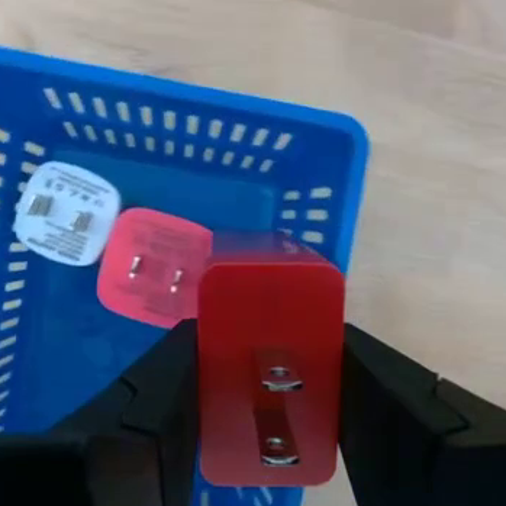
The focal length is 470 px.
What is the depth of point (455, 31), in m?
0.186
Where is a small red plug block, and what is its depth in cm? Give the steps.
Position in the image: (157, 253)
Endpoints: (141, 320), (167, 215)
Apparent size = √((167 − 141)² + (320 − 215)²) = 108 px
Actual size ≈ 3.3 cm
Distance = focal length × actual size ÷ apparent size = 470 × 3.3 ÷ 108 = 14.4 cm
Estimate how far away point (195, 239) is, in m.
0.142
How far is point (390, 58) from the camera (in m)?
0.185
